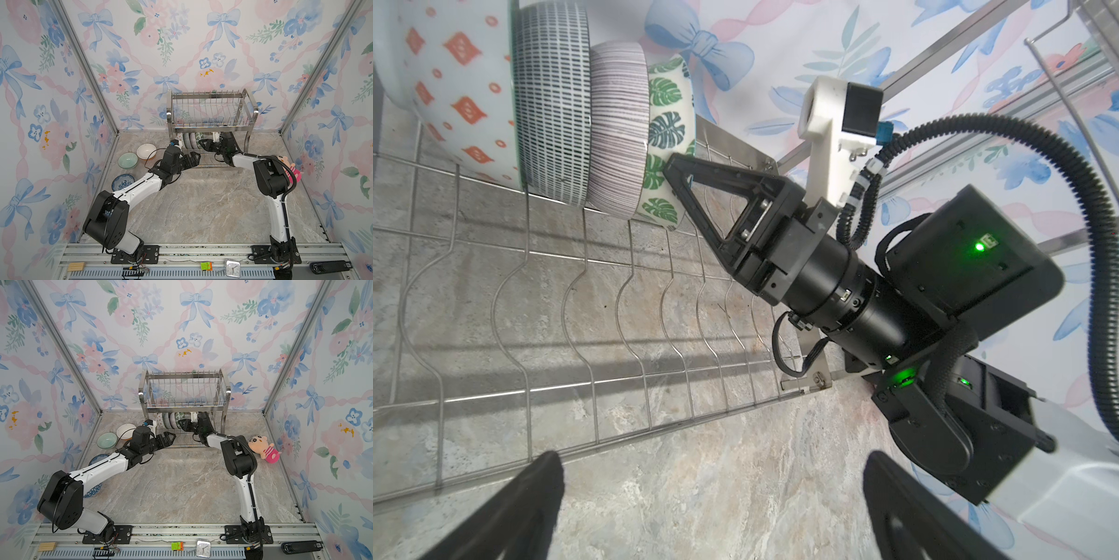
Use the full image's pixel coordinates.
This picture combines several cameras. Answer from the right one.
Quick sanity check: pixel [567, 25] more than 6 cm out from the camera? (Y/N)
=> Y
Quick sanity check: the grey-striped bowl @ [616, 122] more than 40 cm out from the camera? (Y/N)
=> N
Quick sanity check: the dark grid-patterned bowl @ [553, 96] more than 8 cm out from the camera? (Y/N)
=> Y
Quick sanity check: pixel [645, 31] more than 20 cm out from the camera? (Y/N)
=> Y
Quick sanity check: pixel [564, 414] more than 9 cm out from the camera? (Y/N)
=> Y
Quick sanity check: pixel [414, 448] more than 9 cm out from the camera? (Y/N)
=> Y
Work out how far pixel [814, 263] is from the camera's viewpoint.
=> around 20.7 cm
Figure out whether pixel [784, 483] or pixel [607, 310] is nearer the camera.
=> pixel [607, 310]
